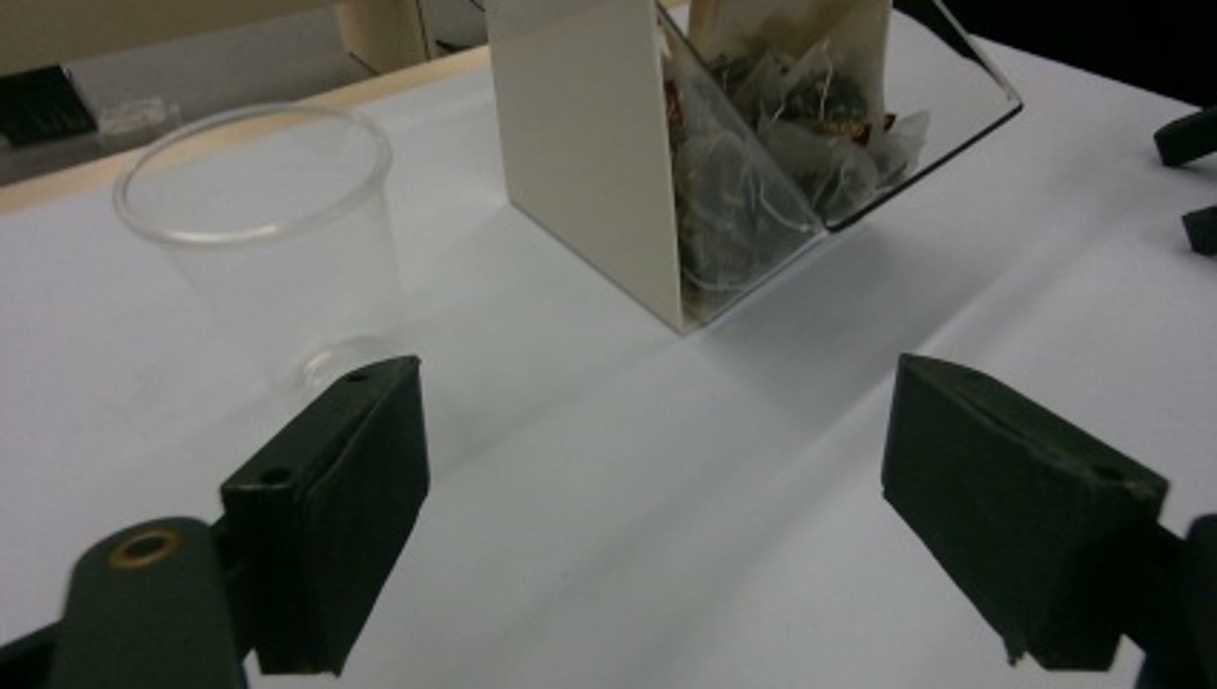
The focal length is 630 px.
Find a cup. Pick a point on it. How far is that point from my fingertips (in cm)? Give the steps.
Where the fingertips would meet: pixel (661, 386), depth ≈ 11.4 cm
Cup: pixel (251, 193), depth ≈ 20.0 cm
Ahead = object depth − fingertip depth = 20.0 − 11.4 = 8.6 cm
Right of the fingertips ≈ -12.5 cm
Down from the fingertips ≈ -5.6 cm
Straight-line distance = √(ahead² + right² + down²) = √(8.6² + (-12.5)² + (-5.6)²) = 16.2 cm
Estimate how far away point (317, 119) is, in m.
0.194
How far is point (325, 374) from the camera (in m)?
0.199
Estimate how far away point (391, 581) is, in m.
0.188
